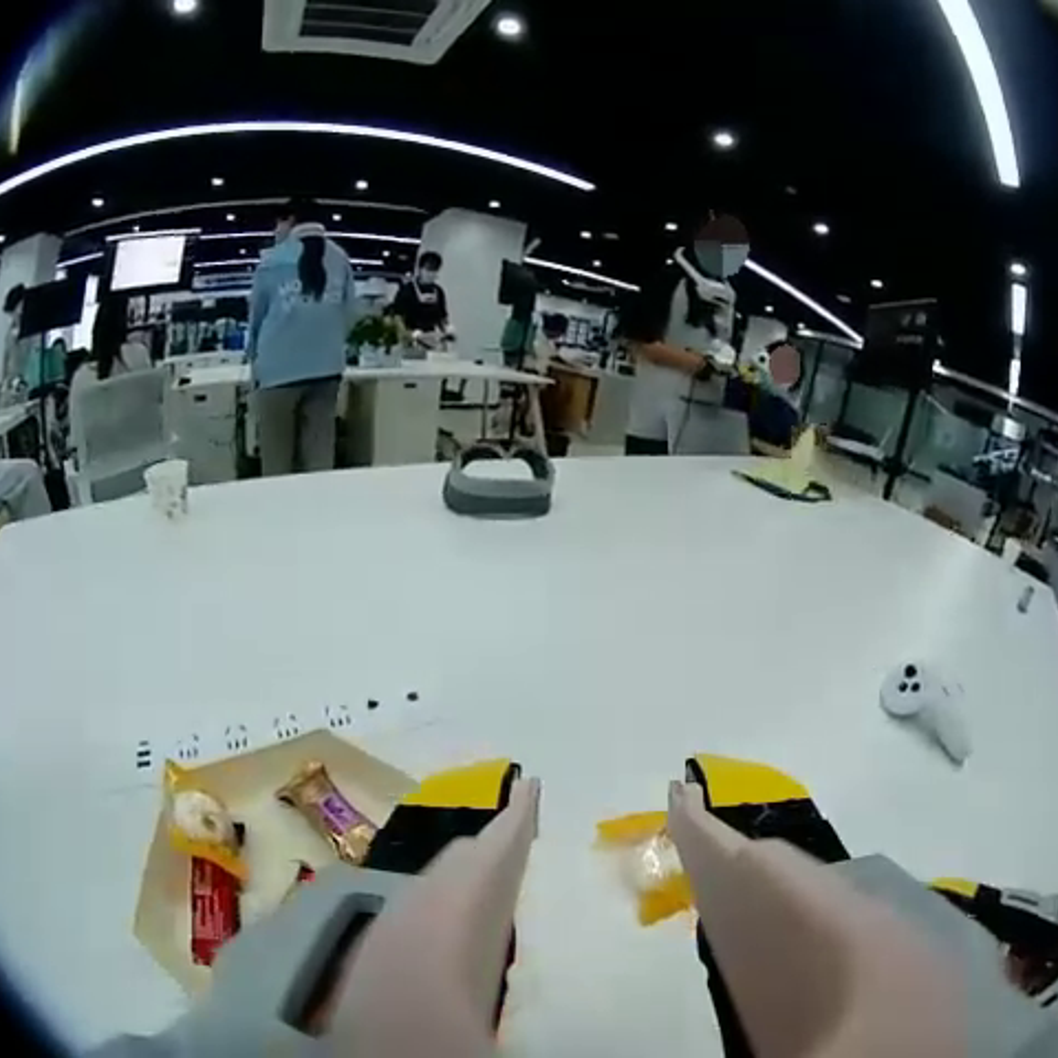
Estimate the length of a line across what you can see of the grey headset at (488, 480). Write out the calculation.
Real size: about 15.5 cm
Endpoints: (449, 476), (552, 487)
Apparent size = sqrt((552 - 449)^2 + (487 - 476)^2) = 104 px
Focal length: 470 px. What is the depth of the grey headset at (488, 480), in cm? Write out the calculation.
Depth = focal length * real size / apparent size = 470 * 15.5 / 104 = 70.0 cm
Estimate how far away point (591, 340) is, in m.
5.382
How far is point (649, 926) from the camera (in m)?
0.193
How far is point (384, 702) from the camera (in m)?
0.316
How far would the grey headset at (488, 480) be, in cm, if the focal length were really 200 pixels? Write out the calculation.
Depth = focal length * real size / apparent size = 200 * 15.5 / 104 = 29.8 cm
